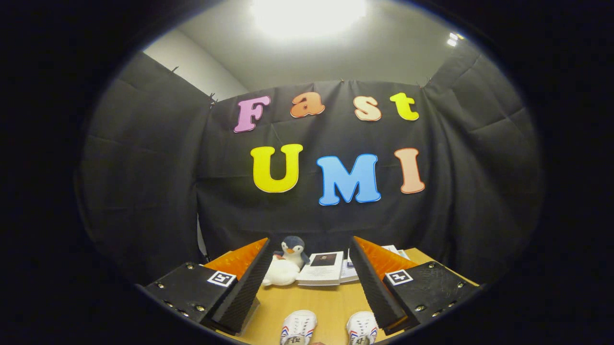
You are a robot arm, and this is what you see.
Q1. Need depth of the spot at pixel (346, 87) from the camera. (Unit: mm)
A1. The depth is 996 millimetres.

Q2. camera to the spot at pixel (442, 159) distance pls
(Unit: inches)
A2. The depth is 29.6 inches.

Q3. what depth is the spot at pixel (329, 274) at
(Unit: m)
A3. Estimated at 0.498 metres.

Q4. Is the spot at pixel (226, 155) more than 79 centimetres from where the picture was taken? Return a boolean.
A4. true

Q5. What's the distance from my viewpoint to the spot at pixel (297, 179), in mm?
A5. Depth: 924 millimetres.

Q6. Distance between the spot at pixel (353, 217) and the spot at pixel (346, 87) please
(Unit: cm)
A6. Roughly 106.5 centimetres.

